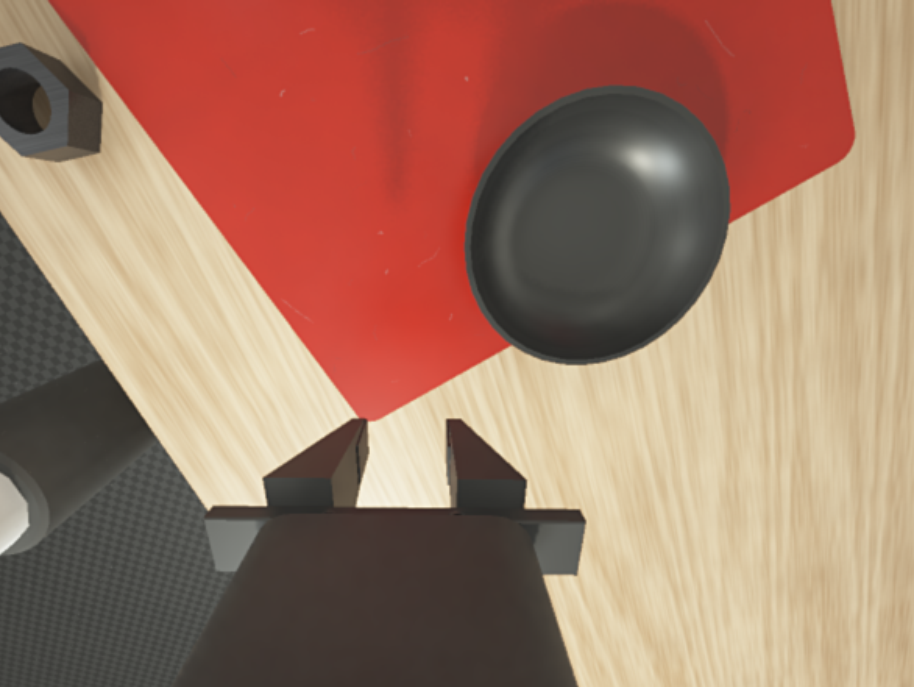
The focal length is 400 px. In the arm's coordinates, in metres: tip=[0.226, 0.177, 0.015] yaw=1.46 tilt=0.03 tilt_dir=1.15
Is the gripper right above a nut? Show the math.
Nut: at (14, 103)
Spot straight below the gripper: (410, 371)
Gap right in the picture: about -0.177 m
Gap up in the picture: about 0.135 m
Picture right, in the arm's axes = (cos(yaw), sin(yaw)) = (cos(1.46), sin(1.46)) = (0.111, 0.994)
Picture up, in the arm's axes = (-sin(yaw), cos(yaw)) = (-0.994, 0.111)
Move = gap right * picture right + gap up * picture up = -0.177 * (0.111, 0.994) + 0.135 * (-0.994, 0.111) = (-0.154, -0.161) m
Target = tip + move = (0.226, 0.177) + (-0.154, -0.161) = (0.072, 0.016) m
Length of the move = sqrt((-0.154)^2 + (-0.161)^2) = 0.223 m
Lined up (within 0.02 m)? 0.223 >= 0.02, so no
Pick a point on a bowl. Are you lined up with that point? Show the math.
Bowl: at (596, 225)
Spot straight below the gripper: (410, 371)
Gap right in the picture: about 0.099 m
Gap up in the picture: about 0.081 m
Picture right, in the arm's axes = (cos(yaw), sin(yaw)) = (cos(1.46), sin(1.46)) = (0.111, 0.994)
Picture up, in the arm's axes = (-sin(yaw), cos(yaw)) = (-0.994, 0.111)
Move = gap right * picture right + gap up * picture up = 0.099 * (0.111, 0.994) + 0.081 * (-0.994, 0.111) = (-0.070, 0.107) m
Target = tip + move = (0.226, 0.177) + (-0.070, 0.107) = (0.156, 0.284) m
Length of the move = sqrt((-0.070)^2 + 0.107^2) = 0.128 m
Lined up (within 0.02 m)? 0.128 >= 0.02, so no
